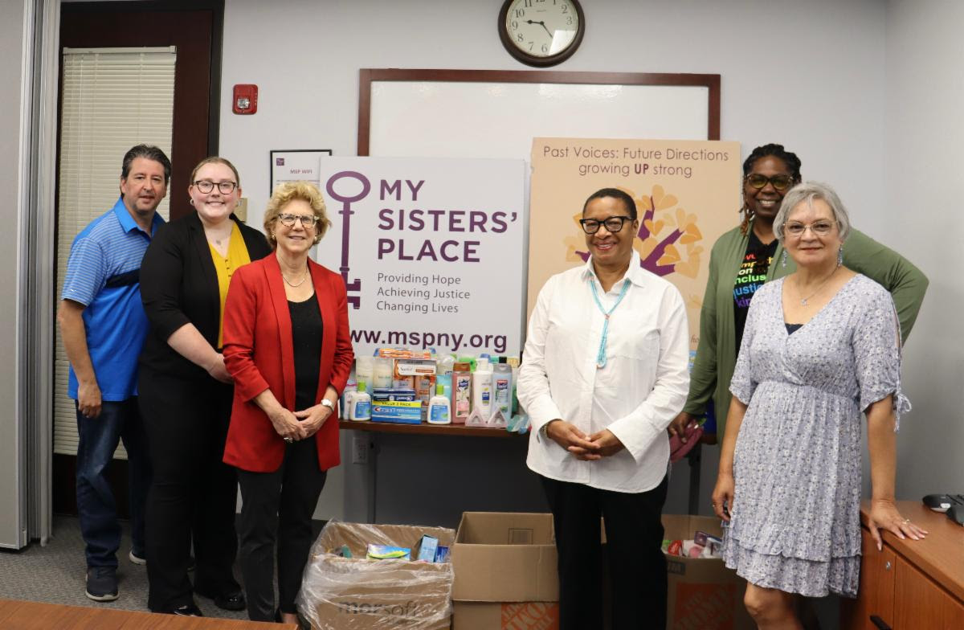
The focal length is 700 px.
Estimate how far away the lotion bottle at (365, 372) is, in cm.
276.6
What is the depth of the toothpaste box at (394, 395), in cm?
270.3
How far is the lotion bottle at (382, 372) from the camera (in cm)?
275.6
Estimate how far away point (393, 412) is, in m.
2.678
